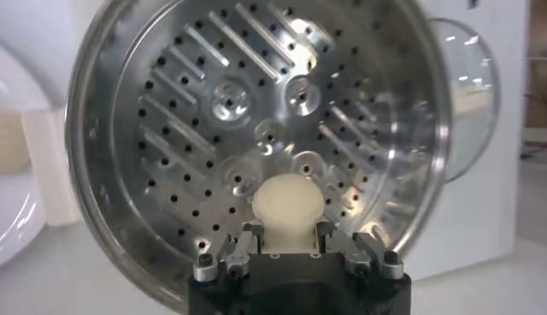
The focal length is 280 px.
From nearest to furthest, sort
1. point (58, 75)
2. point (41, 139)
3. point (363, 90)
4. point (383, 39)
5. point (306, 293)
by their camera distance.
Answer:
point (306, 293) < point (41, 139) < point (383, 39) < point (363, 90) < point (58, 75)

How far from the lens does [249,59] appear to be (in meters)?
0.261

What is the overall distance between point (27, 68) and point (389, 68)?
1.366 feet

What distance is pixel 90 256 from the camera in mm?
386

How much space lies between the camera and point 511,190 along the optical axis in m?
0.576

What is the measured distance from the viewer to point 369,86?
0.972 feet

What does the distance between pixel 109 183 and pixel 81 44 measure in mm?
110

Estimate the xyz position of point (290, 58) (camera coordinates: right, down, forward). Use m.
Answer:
(0.014, -0.100, 0.272)

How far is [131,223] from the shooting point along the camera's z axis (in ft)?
0.796

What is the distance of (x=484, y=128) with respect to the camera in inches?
20.89

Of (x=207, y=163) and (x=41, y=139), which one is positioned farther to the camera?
(x=207, y=163)

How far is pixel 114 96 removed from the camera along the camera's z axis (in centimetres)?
23.3

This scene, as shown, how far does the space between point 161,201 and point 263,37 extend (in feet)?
0.589

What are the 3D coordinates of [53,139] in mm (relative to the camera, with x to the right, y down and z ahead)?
(-151, -16, 189)

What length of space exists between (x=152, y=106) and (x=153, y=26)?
6.5 centimetres

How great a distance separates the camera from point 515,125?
552mm

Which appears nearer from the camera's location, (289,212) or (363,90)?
(289,212)

